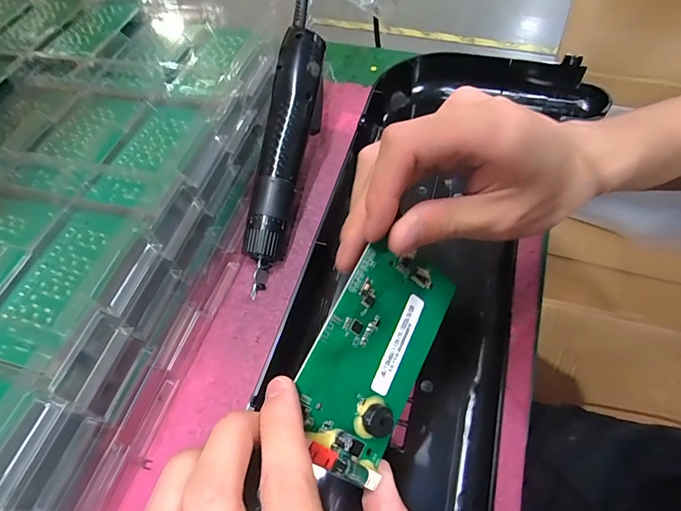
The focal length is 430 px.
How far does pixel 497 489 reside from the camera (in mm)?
254

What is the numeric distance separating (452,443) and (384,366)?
0.343 feet

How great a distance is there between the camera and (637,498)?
38.3cm

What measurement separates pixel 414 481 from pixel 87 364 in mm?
211

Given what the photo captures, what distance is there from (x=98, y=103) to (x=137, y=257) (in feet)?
0.613

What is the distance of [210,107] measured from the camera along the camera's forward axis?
0.350 m

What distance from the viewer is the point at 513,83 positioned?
411 millimetres

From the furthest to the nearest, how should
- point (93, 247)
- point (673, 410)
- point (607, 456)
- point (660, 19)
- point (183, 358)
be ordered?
point (660, 19)
point (673, 410)
point (607, 456)
point (183, 358)
point (93, 247)

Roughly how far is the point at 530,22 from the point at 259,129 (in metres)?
1.904

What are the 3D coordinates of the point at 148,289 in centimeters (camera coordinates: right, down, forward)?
(-12.4, 2.2, 27.7)

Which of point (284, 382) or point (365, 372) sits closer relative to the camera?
point (284, 382)

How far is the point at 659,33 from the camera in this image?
0.852m

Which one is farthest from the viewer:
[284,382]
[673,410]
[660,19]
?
[660,19]

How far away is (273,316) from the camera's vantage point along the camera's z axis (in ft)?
1.067

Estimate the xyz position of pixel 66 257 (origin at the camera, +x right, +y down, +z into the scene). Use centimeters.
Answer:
(-17.9, 0.1, 28.0)

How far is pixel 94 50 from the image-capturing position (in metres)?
0.394

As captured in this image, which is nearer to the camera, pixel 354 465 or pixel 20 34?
pixel 354 465

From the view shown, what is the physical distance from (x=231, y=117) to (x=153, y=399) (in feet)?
0.736

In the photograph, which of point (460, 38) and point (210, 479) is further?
point (460, 38)

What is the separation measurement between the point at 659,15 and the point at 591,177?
0.905 meters

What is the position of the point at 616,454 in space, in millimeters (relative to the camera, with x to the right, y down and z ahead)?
(268, 193, 417)

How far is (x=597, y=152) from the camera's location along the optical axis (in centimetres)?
20.8

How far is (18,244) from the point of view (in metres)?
0.291
